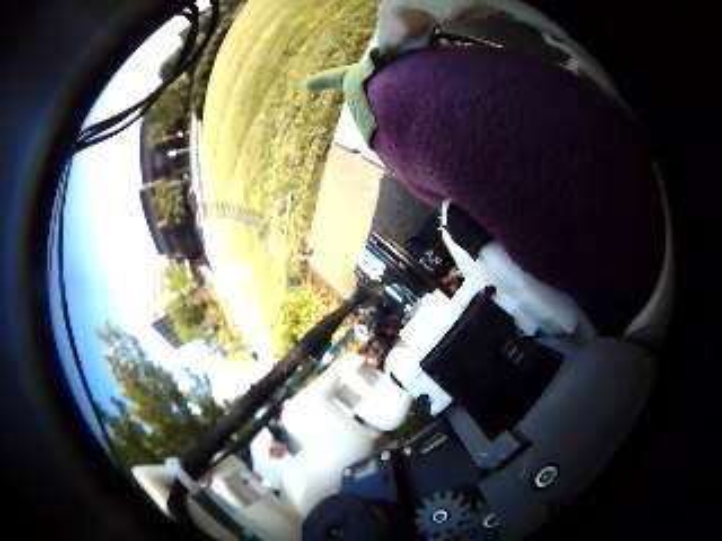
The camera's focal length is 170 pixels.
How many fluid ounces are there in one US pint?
16 US fluid ounces.
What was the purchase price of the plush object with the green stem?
The photo cannot show its price.
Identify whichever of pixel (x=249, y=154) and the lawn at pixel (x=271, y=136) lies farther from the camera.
pixel (x=249, y=154)
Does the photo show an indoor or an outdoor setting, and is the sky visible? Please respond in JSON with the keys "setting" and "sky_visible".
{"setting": "outdoor", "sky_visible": true}
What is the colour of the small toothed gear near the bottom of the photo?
Dark grey or black.
